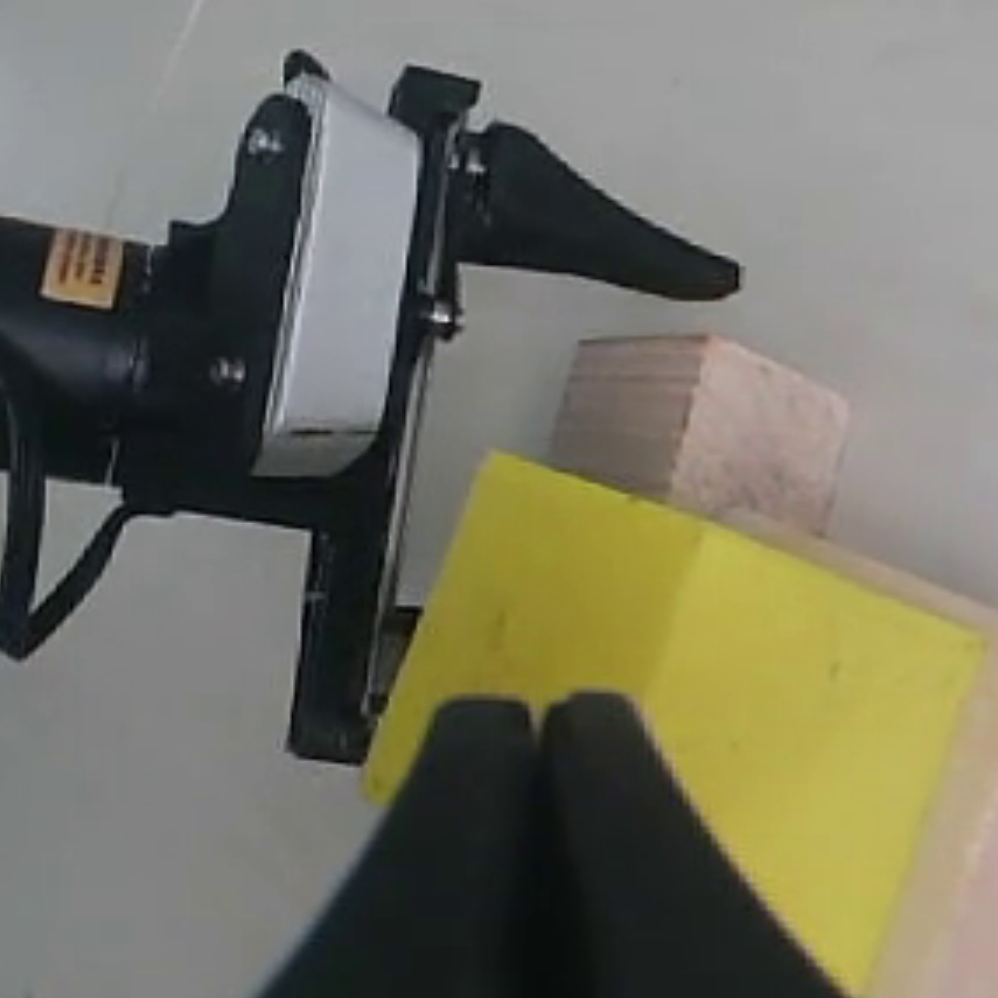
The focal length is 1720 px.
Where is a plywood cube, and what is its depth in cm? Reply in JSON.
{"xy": [688, 421], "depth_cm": 39.0}
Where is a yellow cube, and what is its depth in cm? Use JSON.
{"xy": [796, 695], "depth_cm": 24.6}
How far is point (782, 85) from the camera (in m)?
0.488
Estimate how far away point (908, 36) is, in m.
0.453
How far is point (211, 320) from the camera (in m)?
0.355
